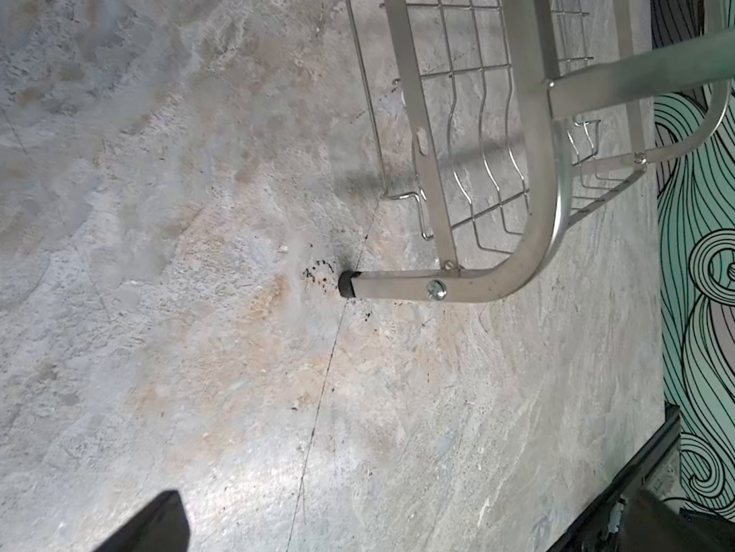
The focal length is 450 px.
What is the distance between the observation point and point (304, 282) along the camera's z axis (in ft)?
0.866

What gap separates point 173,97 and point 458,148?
0.698 feet

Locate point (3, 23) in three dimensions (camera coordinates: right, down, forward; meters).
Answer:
(-0.135, -0.089, 0.177)

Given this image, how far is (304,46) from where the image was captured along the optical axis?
260 millimetres

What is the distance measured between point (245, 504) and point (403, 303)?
145 millimetres

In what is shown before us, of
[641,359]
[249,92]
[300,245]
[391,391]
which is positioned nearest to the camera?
[249,92]

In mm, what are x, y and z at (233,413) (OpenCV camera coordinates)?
(-66, 64, 240)

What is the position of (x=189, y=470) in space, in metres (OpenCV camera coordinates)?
(-0.082, 0.085, 0.227)

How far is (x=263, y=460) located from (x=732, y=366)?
0.776 m

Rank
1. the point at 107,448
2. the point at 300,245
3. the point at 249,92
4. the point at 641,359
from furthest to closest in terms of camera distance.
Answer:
1. the point at 641,359
2. the point at 300,245
3. the point at 249,92
4. the point at 107,448

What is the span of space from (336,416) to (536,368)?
239 millimetres

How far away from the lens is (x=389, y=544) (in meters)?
0.313

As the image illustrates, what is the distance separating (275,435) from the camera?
255 mm

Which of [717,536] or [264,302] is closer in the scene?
[264,302]

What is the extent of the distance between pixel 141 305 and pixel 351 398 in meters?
0.133

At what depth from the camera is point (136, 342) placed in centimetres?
21.1

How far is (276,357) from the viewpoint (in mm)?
254

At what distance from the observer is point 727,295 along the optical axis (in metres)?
0.679

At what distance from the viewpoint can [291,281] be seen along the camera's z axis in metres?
0.259

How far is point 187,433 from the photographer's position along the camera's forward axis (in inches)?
8.89

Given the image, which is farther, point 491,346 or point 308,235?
point 491,346

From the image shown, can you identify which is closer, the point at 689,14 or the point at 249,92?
the point at 249,92

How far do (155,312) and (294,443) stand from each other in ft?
0.337
